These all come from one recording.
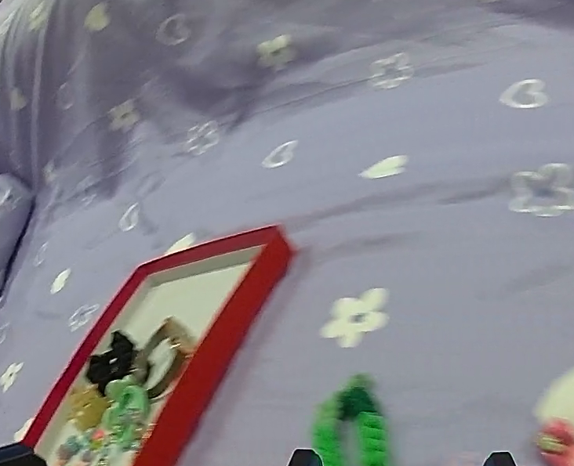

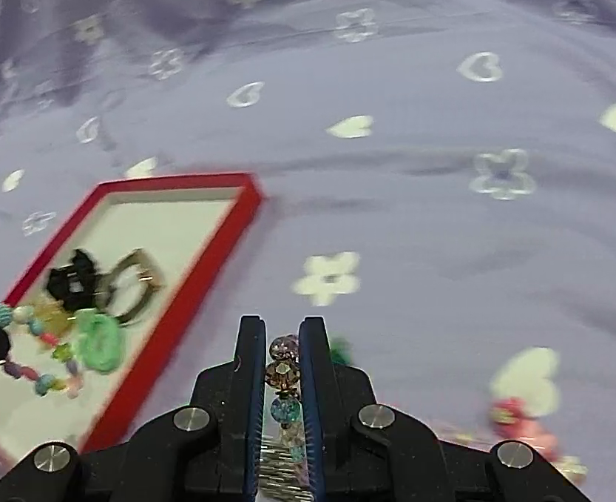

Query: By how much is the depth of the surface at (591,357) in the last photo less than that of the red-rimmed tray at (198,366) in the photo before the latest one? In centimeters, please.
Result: 8.6
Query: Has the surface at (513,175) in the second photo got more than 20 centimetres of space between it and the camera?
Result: yep
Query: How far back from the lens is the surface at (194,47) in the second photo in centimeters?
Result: 51.2
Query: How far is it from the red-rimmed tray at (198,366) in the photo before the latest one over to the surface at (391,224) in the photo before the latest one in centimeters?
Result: 16.2
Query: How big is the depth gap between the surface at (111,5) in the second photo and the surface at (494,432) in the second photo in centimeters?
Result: 29.8
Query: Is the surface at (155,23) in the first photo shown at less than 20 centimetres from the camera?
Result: nope
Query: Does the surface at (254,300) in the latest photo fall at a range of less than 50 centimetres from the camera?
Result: yep
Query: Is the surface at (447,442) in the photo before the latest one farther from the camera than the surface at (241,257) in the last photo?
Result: nope
